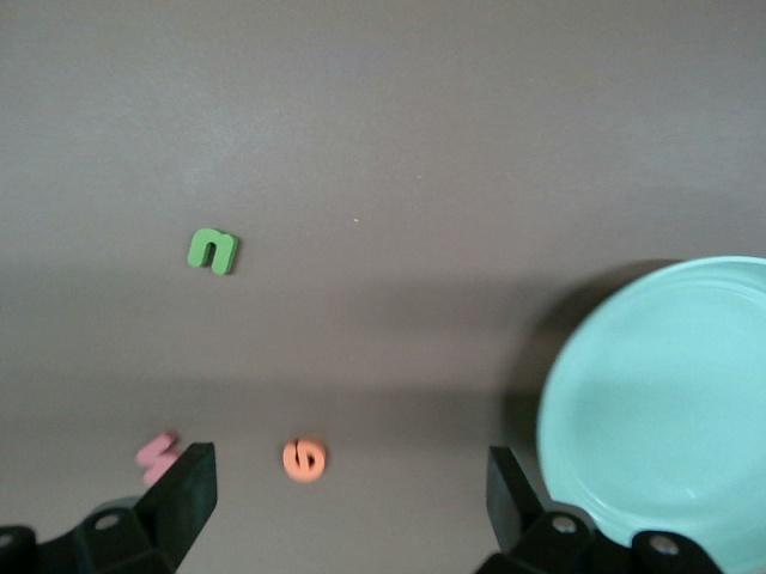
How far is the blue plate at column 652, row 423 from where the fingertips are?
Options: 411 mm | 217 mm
217 mm
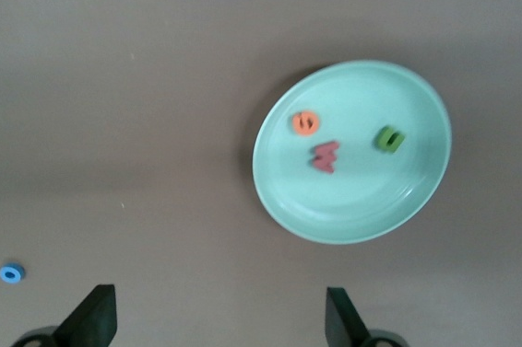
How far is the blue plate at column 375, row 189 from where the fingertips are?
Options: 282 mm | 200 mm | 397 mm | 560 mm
282 mm
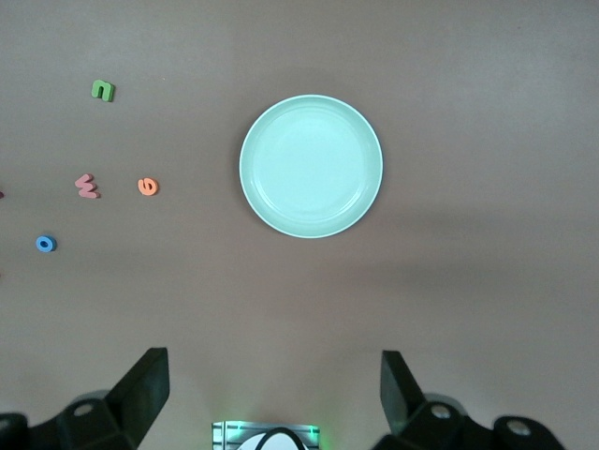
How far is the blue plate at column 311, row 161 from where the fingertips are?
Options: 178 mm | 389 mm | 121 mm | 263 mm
389 mm
